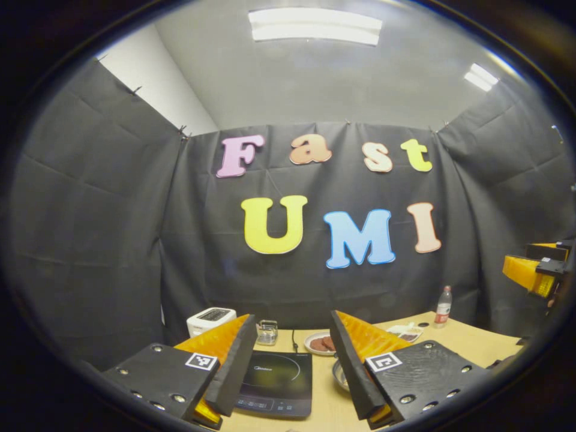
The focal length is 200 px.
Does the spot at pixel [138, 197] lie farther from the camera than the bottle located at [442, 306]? yep
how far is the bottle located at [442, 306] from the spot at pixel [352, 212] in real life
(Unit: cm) 73.2cm
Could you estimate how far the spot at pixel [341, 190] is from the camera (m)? 1.036m
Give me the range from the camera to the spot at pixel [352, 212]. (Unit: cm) 99.1cm
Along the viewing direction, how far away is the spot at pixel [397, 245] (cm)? 91.6cm
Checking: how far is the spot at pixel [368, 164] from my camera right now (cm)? 108.4cm
